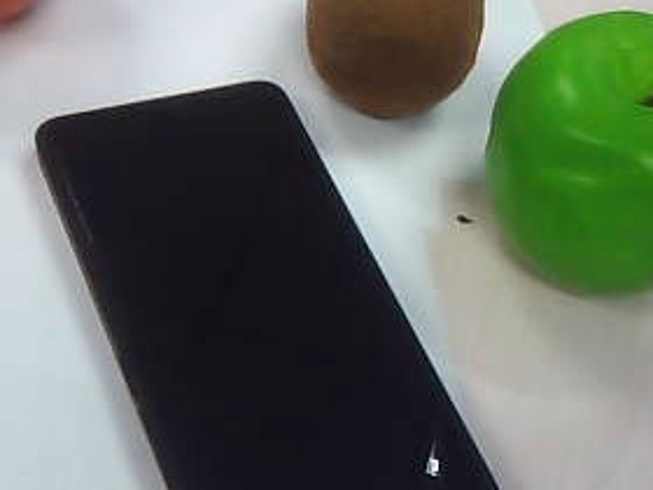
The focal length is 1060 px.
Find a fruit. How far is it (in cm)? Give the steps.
Pixel: (630, 145)
Edge pixels: (629, 12), (629, 290)
Apparent size = 290 - 12 = 278 px
Physical size ~ 8.0 cm
Depth = focal length * physical size / apparent size = 1060 * 8.0 / 278 = 30.5 cm
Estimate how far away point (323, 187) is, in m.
0.324
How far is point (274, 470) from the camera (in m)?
0.274
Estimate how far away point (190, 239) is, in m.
0.305
